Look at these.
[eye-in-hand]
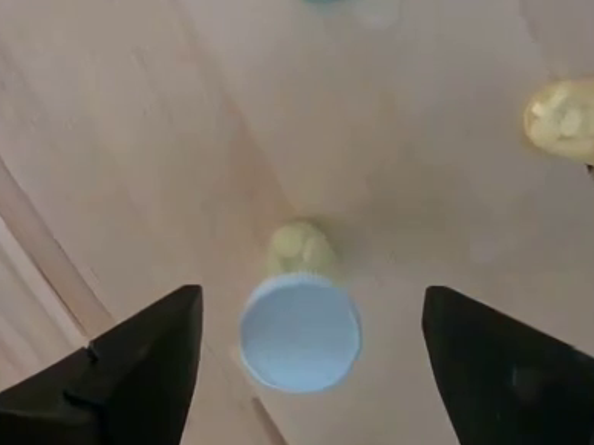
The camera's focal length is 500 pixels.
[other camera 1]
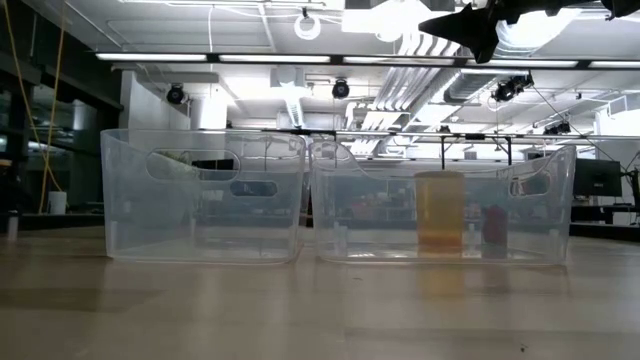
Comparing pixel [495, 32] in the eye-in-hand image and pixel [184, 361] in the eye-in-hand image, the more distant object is pixel [495, 32] in the eye-in-hand image.
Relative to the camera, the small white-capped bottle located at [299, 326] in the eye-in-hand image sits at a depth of 10.6 centimeters.
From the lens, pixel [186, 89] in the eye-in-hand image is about 15.6 centimeters away.
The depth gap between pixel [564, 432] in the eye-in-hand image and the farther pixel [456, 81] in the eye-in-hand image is 9.4 centimeters.
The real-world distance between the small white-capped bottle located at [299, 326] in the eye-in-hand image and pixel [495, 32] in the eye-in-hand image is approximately 11.2 centimeters.
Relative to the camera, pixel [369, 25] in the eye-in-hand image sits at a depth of 15.3 centimeters.
